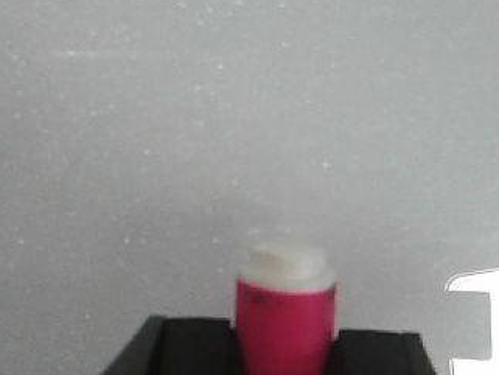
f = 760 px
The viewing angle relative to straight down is 8°.
